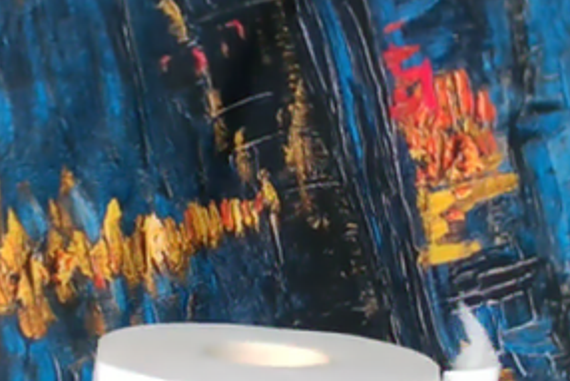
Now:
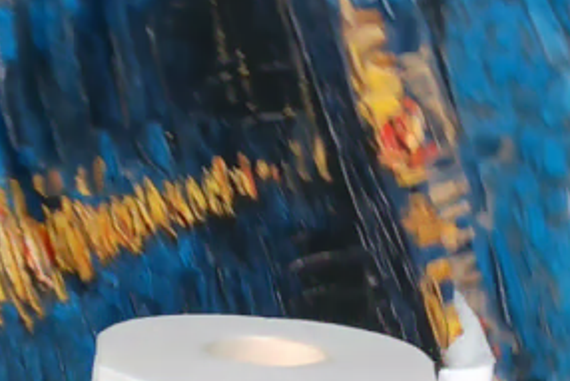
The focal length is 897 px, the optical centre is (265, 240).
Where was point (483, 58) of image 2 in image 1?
out of view
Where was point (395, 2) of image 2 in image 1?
[534, 361]
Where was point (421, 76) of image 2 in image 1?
out of view
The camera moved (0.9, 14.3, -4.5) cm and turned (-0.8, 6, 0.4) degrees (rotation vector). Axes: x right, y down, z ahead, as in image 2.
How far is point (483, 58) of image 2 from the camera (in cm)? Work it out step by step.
Same point in image 1: out of view, so can't triangulate
Depth by eye ≈ 39.6 cm
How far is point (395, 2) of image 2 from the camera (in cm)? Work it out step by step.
Same point in image 1: (534, 361)
Lens distortion: small
With the camera's turn undone = (534, 361) rotated by (0.8, -6, -0.4) degrees = (435, 344)
Shift in y = 344 - 2 = 342 px
Pixels from centre = 344 - 240 = 104 px
Depth = (focal length · move down - pixels from centre · move ahead) / shift = (897 · 14.3 - 104 · (-4.5)) / 342 = (12827.1 - (-468)) / 342 = 13295.1 / 342 = 38.9 cm
